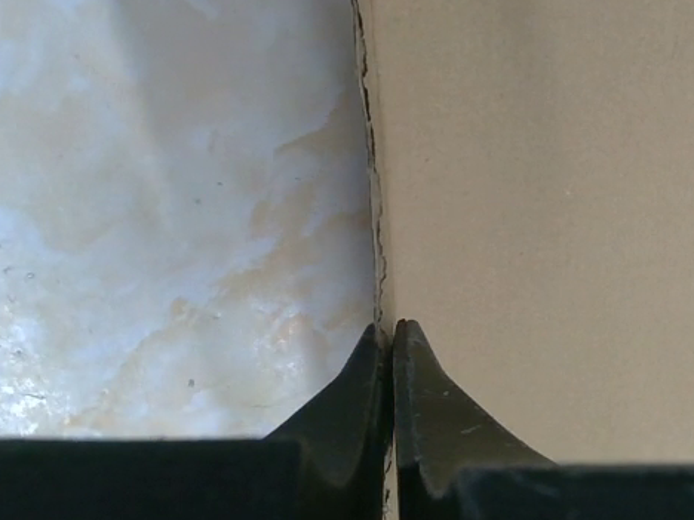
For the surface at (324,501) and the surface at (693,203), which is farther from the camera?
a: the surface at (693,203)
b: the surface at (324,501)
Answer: a
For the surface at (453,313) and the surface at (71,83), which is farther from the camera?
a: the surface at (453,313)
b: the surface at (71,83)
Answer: a
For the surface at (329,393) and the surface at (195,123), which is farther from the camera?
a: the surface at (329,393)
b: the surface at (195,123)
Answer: b
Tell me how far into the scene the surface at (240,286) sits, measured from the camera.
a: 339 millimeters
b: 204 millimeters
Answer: b
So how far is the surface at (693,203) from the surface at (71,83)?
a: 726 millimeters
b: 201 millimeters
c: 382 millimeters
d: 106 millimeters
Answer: b
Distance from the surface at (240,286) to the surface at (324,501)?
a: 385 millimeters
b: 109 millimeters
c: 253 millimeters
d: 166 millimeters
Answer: d
